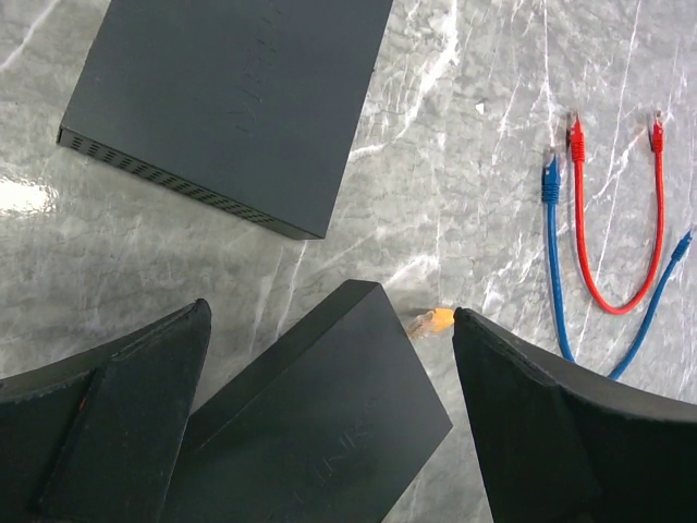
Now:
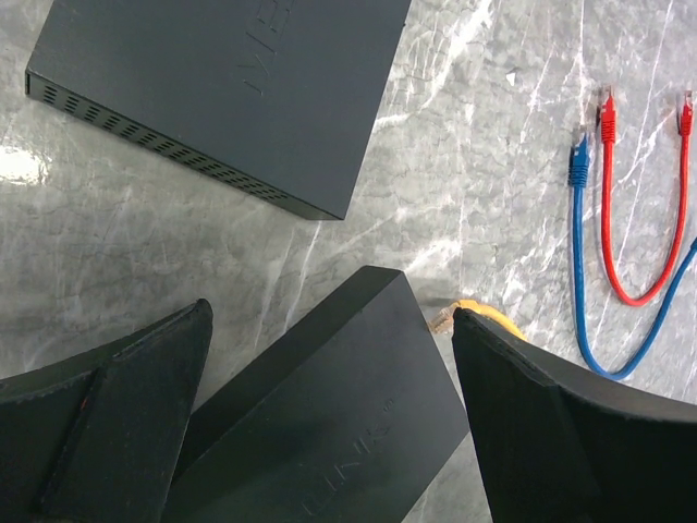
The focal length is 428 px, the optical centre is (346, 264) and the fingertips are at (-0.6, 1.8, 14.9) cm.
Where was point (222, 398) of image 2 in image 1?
[220, 398]
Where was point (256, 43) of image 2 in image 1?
[244, 93]
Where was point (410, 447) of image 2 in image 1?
[393, 443]
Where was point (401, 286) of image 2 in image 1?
[379, 296]
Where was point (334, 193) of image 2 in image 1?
[314, 215]
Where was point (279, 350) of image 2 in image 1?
[271, 354]
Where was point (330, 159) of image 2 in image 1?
[310, 187]
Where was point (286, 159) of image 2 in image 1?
[272, 188]
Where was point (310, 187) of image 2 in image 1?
[293, 211]
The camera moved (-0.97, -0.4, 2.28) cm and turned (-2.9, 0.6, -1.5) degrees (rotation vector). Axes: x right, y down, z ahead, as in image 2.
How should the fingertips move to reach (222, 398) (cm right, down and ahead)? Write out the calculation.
Match in image 1: (220, 398)
Lens distortion: small
Without the rotation = (220, 398) rotated by (2.9, -0.6, 1.5) degrees = (214, 372)
Parallax in y = 372 − 398 = -26 px
Pixels from centre = 372 − 264 = 108 px
Depth = (focal length × move down − pixels from centre × move ahead) / parallax = (428 × (-0.4) − 108 × 2.28) / (-26) = (-171.2 − 246.24) / (-26) = -417.44 / (-26) = 16.1 cm
Right of the camera = (x − centre x) × depth / focal length = (222 − 346) × 16.1 / 428 = -4.7 cm
Down from the camera = (y − centre y) × depth / focal length = (398 − 264) × 16.1 / 428 = 5.0 cm
From the fingertips = (right, down, depth) − fingertips = (-4.7, 5.0, 16.1) − (-0.6, 1.8, 14.9) = (-4.1, 3.2, 1.2) cm
Between the fingers? no
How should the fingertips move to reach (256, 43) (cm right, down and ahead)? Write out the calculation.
Match in image 1: (244, 93)
Lens distortion: small
Without the rotation = (244, 93) rotated by (2.9, -0.6, 1.5) degrees = (242, 64)
Parallax in y = 64 − 43 = 21 px
Pixels from centre = 64 − 264 = -200 px
Depth = (focal length × move down − pixels from centre × move ahead) / parallax = (428 × (-0.4) − (-200) × 2.28) / 21 = (-171.2 − (-456)) / 21 = 284.8 / 21 = 13.6 cm
Right of the camera = (x − centre x) × depth / focal length = (256 − 346) × 13.6 / 428 = -2.9 cm
Down from the camera = (y − centre y) × depth / focal length = (43 − 264) × 13.6 / 428 = -7.0 cm
From the fingertips = (right, down, depth) − fingertips = (-2.9, -7.0, 13.6) − (-0.6, 1.8, 14.9) = (-2.3, -8.8, -1.3) cm
Between the fingers? no
